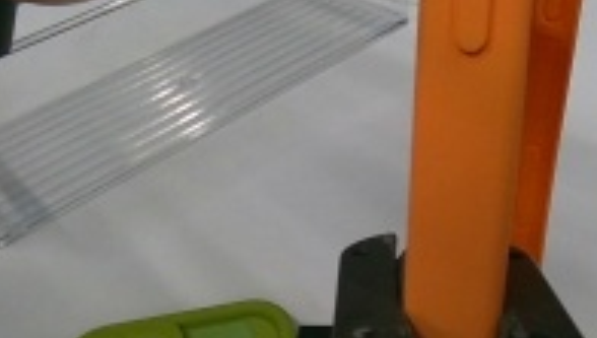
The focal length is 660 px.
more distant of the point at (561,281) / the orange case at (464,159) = The point at (561,281).
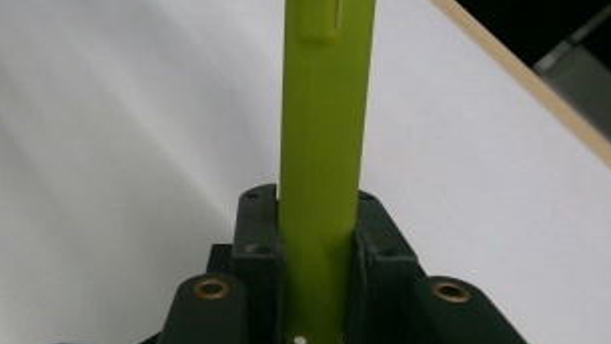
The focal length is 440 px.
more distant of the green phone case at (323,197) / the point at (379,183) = The point at (379,183).
